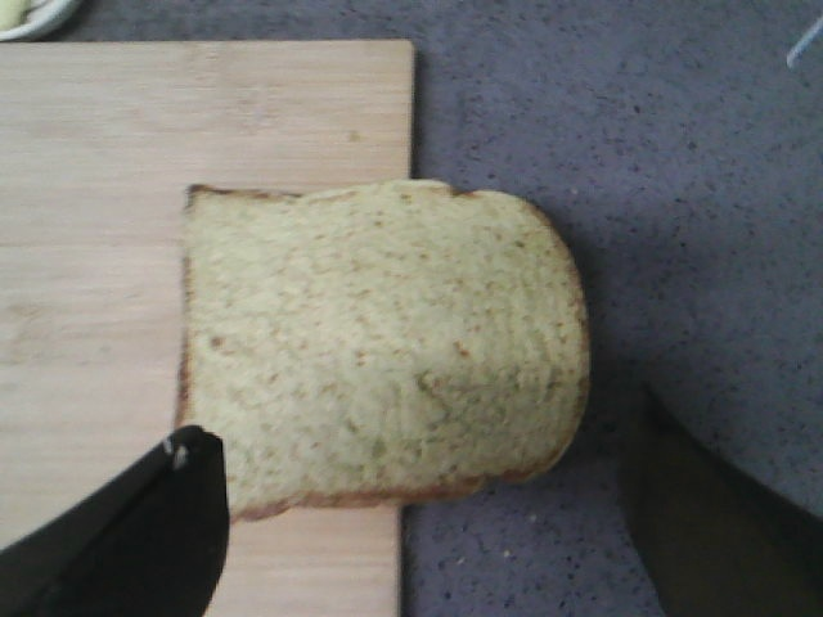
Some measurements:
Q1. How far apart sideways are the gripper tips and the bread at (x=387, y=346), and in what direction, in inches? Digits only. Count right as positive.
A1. -0.4

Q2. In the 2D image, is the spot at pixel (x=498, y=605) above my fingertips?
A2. no

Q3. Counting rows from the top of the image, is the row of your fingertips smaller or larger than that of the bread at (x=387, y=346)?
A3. larger

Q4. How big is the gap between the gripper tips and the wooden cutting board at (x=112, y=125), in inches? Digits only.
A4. 8.3

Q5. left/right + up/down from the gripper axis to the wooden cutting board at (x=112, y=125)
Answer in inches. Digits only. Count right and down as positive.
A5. -4.8, -1.7

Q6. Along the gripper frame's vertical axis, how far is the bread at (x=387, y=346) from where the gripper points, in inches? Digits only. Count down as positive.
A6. 1.0

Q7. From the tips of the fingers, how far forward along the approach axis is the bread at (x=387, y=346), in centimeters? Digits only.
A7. 10.6

